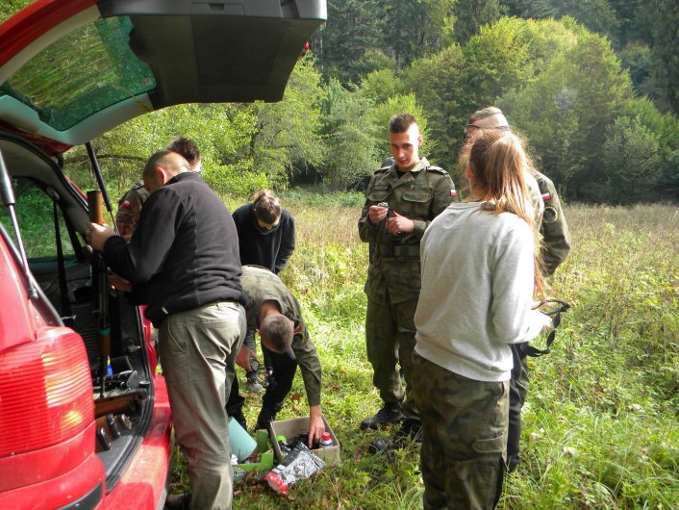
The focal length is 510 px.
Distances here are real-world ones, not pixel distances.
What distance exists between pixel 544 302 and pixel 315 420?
1.49 meters

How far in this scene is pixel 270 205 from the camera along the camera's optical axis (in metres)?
4.06

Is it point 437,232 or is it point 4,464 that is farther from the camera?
point 437,232

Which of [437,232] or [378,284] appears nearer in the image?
[437,232]

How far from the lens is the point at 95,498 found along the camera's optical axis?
138cm

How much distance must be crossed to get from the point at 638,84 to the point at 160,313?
5727 cm

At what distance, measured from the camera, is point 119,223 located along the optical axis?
4172 mm

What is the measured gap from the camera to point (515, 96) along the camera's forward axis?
44.4 metres

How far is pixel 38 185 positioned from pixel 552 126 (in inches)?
1671

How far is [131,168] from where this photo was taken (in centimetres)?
1150

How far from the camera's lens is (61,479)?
4.15 feet

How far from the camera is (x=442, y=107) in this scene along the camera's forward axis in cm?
4912

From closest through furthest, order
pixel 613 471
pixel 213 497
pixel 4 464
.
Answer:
1. pixel 4 464
2. pixel 213 497
3. pixel 613 471

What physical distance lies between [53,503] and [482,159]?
5.78 ft

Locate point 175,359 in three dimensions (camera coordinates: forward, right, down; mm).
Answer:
(2262, -727, 463)

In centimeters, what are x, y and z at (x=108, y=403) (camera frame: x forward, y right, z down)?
(230, -104, 67)

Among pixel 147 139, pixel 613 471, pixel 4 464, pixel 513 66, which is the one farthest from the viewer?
pixel 513 66

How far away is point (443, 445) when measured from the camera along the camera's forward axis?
1981mm

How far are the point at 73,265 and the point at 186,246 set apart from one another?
47.2 inches

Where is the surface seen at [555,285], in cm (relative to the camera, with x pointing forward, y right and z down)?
(585, 248, 35)

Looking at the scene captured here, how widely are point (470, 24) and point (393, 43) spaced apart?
1151 centimetres

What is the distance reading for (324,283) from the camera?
6.81 metres

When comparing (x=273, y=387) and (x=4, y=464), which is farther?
(x=273, y=387)
